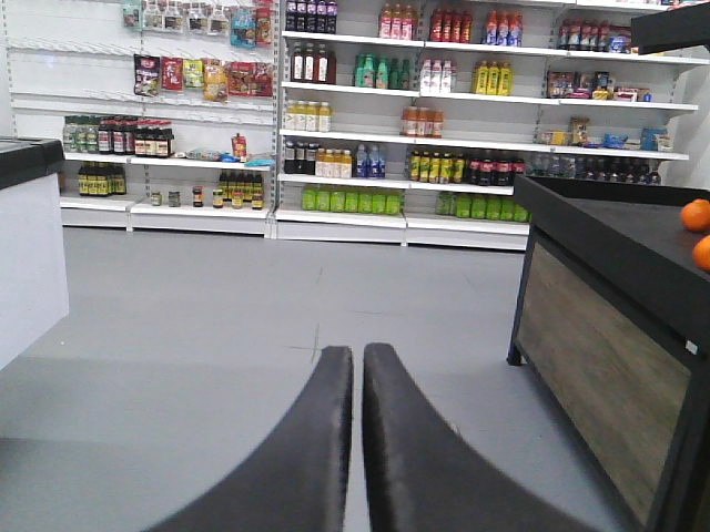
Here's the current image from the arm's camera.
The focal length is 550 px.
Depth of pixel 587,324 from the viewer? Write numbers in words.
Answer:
five feet
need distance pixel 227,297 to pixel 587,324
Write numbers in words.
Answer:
six feet
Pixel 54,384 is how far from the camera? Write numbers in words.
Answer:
six feet
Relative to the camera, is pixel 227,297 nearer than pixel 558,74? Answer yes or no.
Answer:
yes
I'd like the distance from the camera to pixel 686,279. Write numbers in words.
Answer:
three feet
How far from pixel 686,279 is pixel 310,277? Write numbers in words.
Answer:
seven feet
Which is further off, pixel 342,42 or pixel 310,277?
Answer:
pixel 342,42
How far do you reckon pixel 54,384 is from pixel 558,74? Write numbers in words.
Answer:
eleven feet
